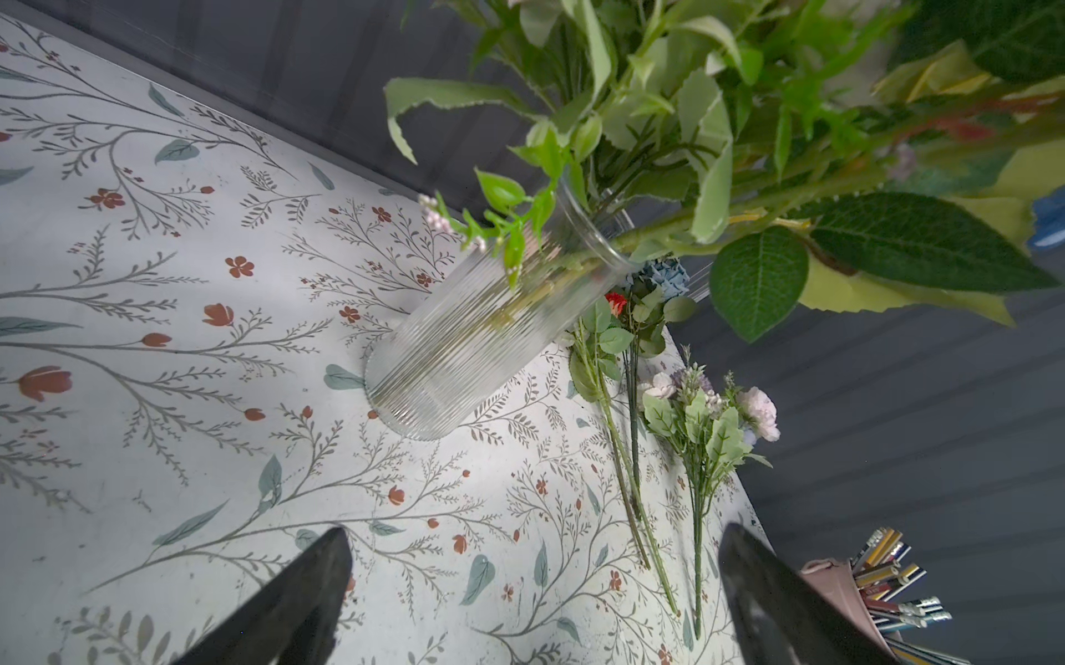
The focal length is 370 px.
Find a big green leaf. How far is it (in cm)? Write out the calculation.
Location: (760, 269)
Endpoints: (730, 243), (790, 311)
Apparent size = √((790 - 730)² + (311 - 243)²) = 91 px
Actual size ≈ 3.2 cm
Depth = focal length · actual size / apparent size = 370 · 3.2 / 91 = 13.0 cm
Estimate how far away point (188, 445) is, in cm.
19.3
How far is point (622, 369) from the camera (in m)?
0.562
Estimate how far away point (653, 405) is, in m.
0.500
